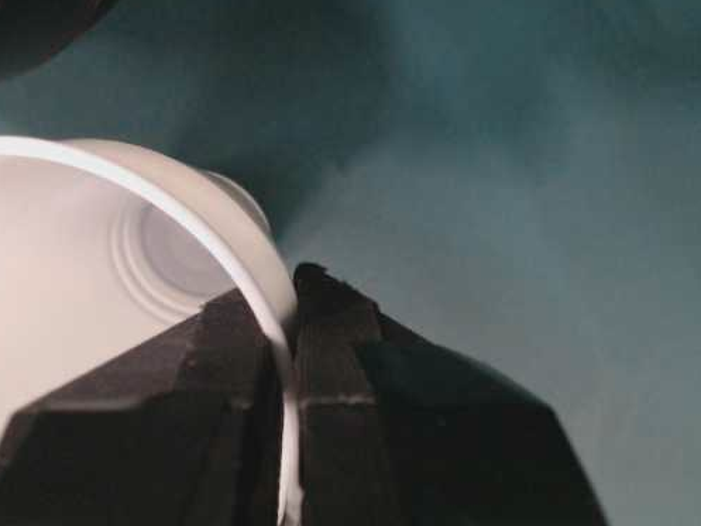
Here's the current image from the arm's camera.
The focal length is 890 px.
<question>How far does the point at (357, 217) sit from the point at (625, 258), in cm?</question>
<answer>About 5.8 centimetres.</answer>
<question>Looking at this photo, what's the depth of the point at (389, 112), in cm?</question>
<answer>About 18.5 centimetres.</answer>
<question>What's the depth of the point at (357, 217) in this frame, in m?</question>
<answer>Roughly 0.193 metres.</answer>
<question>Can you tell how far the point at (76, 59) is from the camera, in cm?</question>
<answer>Close to 18.7 centimetres.</answer>
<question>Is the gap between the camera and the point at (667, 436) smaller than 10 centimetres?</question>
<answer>no</answer>
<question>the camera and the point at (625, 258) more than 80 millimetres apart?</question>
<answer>yes</answer>
